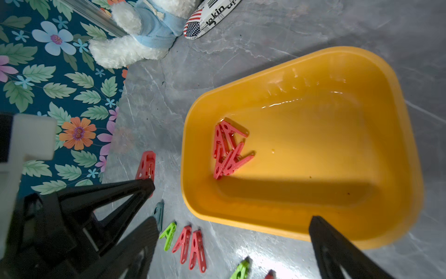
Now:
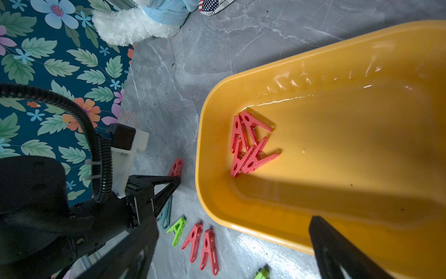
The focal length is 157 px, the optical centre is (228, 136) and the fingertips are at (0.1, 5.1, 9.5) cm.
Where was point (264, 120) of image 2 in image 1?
[239, 128]
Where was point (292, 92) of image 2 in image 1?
[261, 102]
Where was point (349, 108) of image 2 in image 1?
[304, 113]
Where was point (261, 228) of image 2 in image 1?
[242, 219]
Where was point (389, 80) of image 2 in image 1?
[331, 89]
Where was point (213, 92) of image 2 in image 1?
[195, 105]
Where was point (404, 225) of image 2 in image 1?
[350, 206]
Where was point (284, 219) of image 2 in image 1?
[259, 210]
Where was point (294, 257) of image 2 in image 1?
[269, 246]
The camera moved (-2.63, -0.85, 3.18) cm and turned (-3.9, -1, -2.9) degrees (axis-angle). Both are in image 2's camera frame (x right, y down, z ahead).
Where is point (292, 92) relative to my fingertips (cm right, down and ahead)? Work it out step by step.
In image 1: (261, 102)
Lens distortion: small
Corrected for the turn = (261, 102) rotated by (3.9, 1, 2.9) degrees = (266, 92)
Shift in x = 266 - 292 = -26 px
Pixels from centre = 266 - 228 = 38 px
Depth = (focal length * move right - pixels from centre * move ahead) / shift = (157 * (-2.63) - 38 * 3.18) / (-26) = (-412.91 - 120.84) / (-26) = -533.75 / (-26) = 20.5 cm
Right of the camera: about 8.3 cm
Down from the camera: about -5.3 cm
Offset = (right, down, depth) - fingertips = (8.3, -5.3, 20.5) - (0.1, 5.1, 9.5) = (8.2, -10.4, 11.0) cm
Between the fingers? no
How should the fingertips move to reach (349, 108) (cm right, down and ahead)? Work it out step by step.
In image 1: (304, 113)
Lens distortion: small
Corrected for the turn = (304, 113) rotated by (3.9, 1, 2.9) degrees = (310, 106)
Shift in x = 310 - 349 = -39 px
Pixels from centre = 310 - 228 = 82 px
Depth = (focal length * move right - pixels from centre * move ahead) / shift = (157 * (-2.63) - 82 * 3.18) / (-39) = (-412.91 - 260.76) / (-39) = -673.67 / (-39) = 17.3 cm
Right of the camera: about 13.3 cm
Down from the camera: about -2.8 cm
Offset = (right, down, depth) - fingertips = (13.3, -2.8, 17.3) - (0.1, 5.1, 9.5) = (13.2, -7.9, 7.8) cm
Between the fingers? no
